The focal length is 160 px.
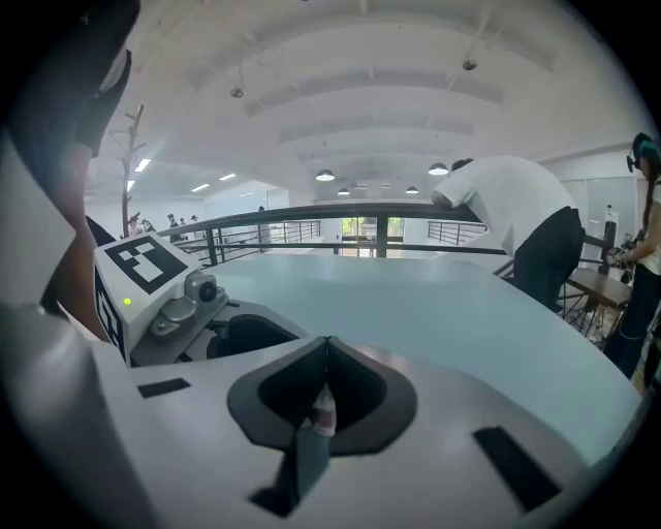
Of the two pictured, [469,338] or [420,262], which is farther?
[420,262]

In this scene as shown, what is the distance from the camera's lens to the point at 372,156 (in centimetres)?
431.5

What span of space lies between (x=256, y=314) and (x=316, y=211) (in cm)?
78.1

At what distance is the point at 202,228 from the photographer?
1.154 m

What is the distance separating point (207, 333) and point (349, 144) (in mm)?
5132

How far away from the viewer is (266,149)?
382.4cm

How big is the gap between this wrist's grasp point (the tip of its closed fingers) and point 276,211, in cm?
95.7

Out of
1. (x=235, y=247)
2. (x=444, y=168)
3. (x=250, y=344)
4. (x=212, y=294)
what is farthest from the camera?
(x=444, y=168)

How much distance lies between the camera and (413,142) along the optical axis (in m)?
3.471

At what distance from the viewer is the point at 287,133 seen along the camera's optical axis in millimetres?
3424

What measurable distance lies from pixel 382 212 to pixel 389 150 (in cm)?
467.9

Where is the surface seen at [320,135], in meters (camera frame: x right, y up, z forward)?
(-0.277, 3.405, 3.568)

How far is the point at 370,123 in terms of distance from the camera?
306.5 centimetres

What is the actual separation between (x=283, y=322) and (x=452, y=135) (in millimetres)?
5460

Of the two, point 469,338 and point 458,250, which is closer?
point 469,338

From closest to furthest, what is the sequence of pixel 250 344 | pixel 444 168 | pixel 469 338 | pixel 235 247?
1. pixel 250 344
2. pixel 469 338
3. pixel 235 247
4. pixel 444 168

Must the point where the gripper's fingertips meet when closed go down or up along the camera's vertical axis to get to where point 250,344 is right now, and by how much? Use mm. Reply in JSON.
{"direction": "down", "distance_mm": 31}

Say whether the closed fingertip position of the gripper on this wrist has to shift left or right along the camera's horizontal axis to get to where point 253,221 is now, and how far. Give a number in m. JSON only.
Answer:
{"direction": "left", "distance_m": 0.525}

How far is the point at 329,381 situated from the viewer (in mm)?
96

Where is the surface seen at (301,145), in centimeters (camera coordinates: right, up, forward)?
(-86.9, 339.4, 390.8)

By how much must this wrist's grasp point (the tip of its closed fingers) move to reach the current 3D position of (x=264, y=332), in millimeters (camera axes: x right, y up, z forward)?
(-58, -17, 34)

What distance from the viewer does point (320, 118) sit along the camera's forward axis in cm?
295.7

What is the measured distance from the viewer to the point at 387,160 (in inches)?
173.74

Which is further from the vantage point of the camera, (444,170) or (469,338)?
(444,170)

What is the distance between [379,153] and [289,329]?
5471 millimetres

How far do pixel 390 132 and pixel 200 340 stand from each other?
4994 millimetres

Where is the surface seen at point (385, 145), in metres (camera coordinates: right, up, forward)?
(1.580, 3.360, 3.772)
